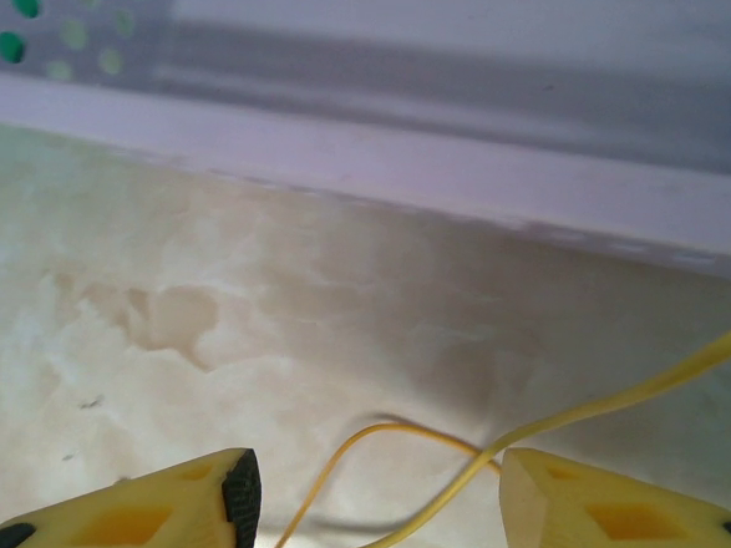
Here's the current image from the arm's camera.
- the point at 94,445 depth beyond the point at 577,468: 4.0 in
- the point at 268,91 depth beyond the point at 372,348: 0.9 in
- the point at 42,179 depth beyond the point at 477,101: 1.8 in
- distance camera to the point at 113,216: 7.6 in
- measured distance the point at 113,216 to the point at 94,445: 3.4 in
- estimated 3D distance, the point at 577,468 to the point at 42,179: 8.8 in
